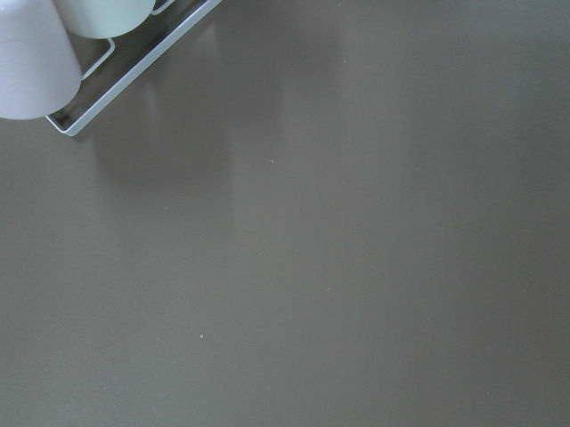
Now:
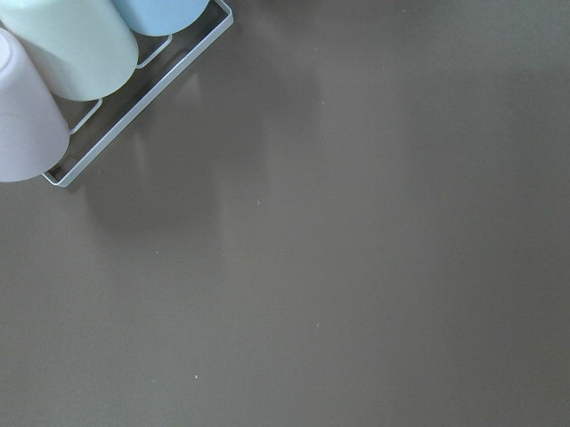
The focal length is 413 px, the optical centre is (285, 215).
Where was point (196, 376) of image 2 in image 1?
[201, 336]
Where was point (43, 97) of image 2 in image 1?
[56, 29]
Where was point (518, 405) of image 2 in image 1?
[527, 379]
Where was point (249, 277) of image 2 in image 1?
[260, 237]
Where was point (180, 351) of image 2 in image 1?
[186, 310]
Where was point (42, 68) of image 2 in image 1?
out of view
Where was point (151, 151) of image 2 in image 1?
[164, 103]
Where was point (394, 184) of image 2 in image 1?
[413, 149]
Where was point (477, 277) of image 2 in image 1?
[493, 248]
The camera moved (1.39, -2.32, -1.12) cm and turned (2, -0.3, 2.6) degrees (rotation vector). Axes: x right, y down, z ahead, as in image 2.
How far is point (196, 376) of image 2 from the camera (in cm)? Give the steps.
In image 1: (201, 336)
Lens distortion: small
With the camera's turn undone = (201, 336) rotated by (-2, 0.3, -2.6) degrees = (208, 355)
Disparity in y = 355 - 376 = -21 px
Pixels from centre = 355 - 215 = 140 px
Depth = (focal length × move down - pixels from centre × move ahead) / disparity = (413 × (-2.32) - 140 × (-1.12)) / (-21) = (-958.16 - (-156.8)) / (-21) = -801.36 / (-21) = 38.2 cm
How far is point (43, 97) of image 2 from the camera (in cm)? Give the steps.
In image 1: (56, 29)
Lens distortion: small
With the camera's turn undone = (56, 29) rotated by (-2, 0.3, -2.6) degrees = (54, 57)
Disparity in y = 57 - 97 = -40 px
Pixels from centre = 57 - 215 = -158 px
Depth = (focal length × move down - pixels from centre × move ahead) / disparity = (413 × (-2.32) - (-158) × (-1.12)) / (-40) = (-958.16 - 176.96) / (-40) = -1135.12 / (-40) = 28.4 cm
